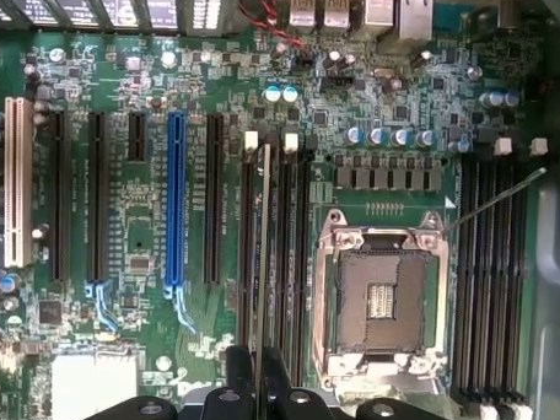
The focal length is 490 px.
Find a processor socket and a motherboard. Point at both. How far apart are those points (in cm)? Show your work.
Processor socket: at (378, 295), depth ≈ 27.0 cm
Motherboard: at (130, 162), depth ≈ 25.9 cm
Gap across the image ≈ 15.5 cm
Depth gap = 27.0 - 25.9 = 1.1 cm
Total distance = √(gap across the image² + depth gap²) = √(15.5² + 1.1²) = 15.5 cm
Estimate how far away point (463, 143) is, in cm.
26.1
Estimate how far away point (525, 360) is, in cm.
27.6
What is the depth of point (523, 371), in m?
0.276
